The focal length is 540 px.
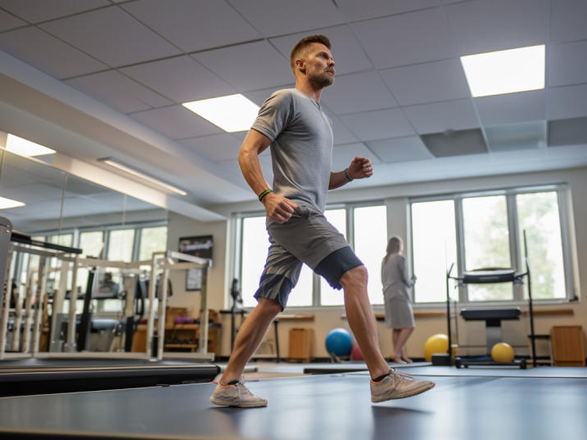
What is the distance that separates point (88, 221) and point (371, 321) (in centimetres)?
617

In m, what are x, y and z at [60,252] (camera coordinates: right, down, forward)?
(-2.65, 0.37, 6.28)

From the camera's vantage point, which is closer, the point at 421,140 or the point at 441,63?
the point at 441,63

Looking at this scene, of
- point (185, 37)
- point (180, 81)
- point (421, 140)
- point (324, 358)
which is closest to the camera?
point (185, 37)

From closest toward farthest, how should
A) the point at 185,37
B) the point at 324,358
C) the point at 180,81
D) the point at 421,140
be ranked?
1. the point at 185,37
2. the point at 180,81
3. the point at 421,140
4. the point at 324,358

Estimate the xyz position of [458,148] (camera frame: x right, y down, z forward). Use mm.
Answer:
(2123, -919, 6927)

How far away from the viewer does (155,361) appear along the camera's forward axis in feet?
18.1

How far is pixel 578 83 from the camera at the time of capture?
203 inches

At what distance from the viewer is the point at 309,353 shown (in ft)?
28.4

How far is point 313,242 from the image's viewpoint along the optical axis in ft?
5.41

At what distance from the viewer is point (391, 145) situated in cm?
687

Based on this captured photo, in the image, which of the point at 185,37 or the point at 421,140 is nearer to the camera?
the point at 185,37

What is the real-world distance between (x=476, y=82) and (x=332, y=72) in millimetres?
3624

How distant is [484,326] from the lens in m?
7.68

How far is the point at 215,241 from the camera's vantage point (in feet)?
32.1

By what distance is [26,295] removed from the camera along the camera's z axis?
5.78 metres

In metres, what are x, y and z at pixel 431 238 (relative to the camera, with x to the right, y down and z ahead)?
(2.17, 0.29, 8.52)

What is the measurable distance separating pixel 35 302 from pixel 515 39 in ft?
17.9

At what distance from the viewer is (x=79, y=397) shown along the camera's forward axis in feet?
5.82

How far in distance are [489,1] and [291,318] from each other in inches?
237

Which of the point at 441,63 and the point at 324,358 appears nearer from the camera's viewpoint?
the point at 441,63

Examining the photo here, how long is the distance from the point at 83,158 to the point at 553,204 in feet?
21.8

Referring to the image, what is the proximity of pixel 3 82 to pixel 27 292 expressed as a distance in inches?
87.0
